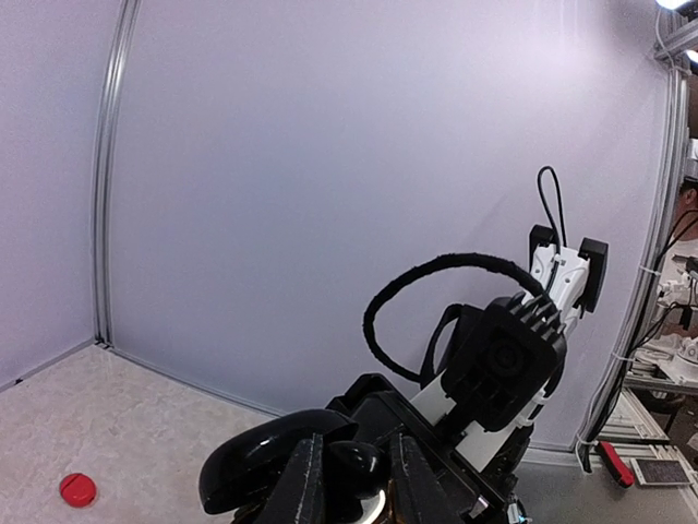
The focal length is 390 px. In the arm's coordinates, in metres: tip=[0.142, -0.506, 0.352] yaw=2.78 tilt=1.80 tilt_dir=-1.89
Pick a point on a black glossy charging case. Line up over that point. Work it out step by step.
Black glossy charging case: at (263, 456)
Going straight down, the gripper lands at: (354, 453)
Error right in the picture: about -0.024 m
Error up in the picture: about -0.008 m
Picture right, in the arm's axes = (cos(yaw), sin(yaw)) = (cos(2.78), sin(2.78)) = (-0.935, 0.354)
Picture up, in the arm's axes = (-sin(yaw), cos(yaw)) = (-0.354, -0.935)
Move = error right * picture right + error up * picture up = -0.024 * (-0.935, 0.354) + (-0.008) * (-0.354, -0.935) = (0.025, -0.001) m
New position = tip + move = (0.142, -0.506) + (0.025, -0.001) = (0.167, -0.507) m
Distance to move = sqrt(0.025^2 + (-0.001)^2) = 0.025 m
Lined up before moving (within 0.02 m)? 0.025 >= 0.02, so no
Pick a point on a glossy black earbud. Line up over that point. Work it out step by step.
Glossy black earbud: at (357, 471)
Going straight down, the gripper lands at: (354, 453)
Error right in the picture: about -0.001 m
Error up in the picture: about -0.015 m
Picture right, in the arm's axes = (cos(yaw), sin(yaw)) = (cos(2.78), sin(2.78)) = (-0.935, 0.354)
Picture up, in the arm's axes = (-sin(yaw), cos(yaw)) = (-0.354, -0.935)
Move = error right * picture right + error up * picture up = -0.001 * (-0.935, 0.354) + (-0.015) * (-0.354, -0.935) = (0.006, 0.014) m
New position = tip + move = (0.142, -0.506) + (0.006, 0.014) = (0.148, -0.492) m
Distance to move = sqrt(0.006^2 + 0.014^2) = 0.015 m
Lined up before moving (within 0.02 m)? 0.015 < 0.02, so yes
